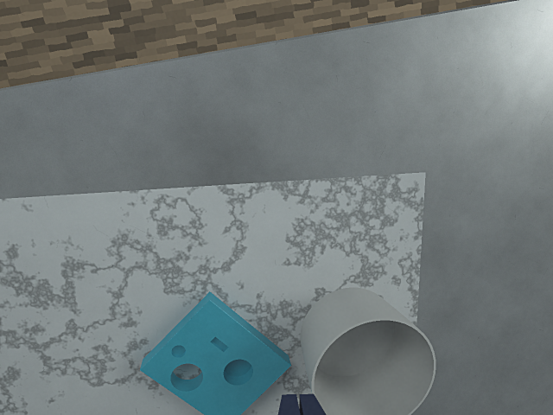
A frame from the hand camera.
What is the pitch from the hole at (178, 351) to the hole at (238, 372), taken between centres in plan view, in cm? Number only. 6.5
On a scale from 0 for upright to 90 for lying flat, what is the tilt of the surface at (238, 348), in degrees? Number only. 90
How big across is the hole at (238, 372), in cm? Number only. 3.0
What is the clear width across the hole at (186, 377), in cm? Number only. 3.2
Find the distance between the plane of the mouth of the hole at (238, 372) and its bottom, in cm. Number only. 1.4
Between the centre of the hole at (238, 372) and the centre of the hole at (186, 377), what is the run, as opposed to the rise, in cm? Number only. 5.1
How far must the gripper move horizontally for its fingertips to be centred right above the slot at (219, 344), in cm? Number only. 12.2
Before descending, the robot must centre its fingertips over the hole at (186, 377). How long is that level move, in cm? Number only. 16.5
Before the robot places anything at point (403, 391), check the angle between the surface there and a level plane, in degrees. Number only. 86
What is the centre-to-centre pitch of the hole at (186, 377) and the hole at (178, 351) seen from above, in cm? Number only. 3.1
